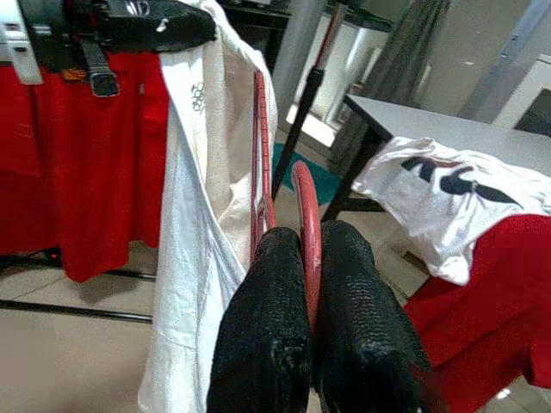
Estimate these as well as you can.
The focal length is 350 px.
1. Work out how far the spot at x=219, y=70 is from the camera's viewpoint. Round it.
The spot at x=219, y=70 sits about 0.25 m away.
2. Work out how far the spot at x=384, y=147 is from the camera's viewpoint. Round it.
The spot at x=384, y=147 sits about 0.58 m away.
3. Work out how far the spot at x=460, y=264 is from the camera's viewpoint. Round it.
The spot at x=460, y=264 sits about 0.42 m away.
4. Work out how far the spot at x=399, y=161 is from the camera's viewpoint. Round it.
The spot at x=399, y=161 sits about 0.55 m away.
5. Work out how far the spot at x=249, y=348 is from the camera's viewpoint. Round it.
The spot at x=249, y=348 sits about 0.06 m away.
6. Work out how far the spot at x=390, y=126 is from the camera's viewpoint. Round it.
The spot at x=390, y=126 sits about 0.64 m away.
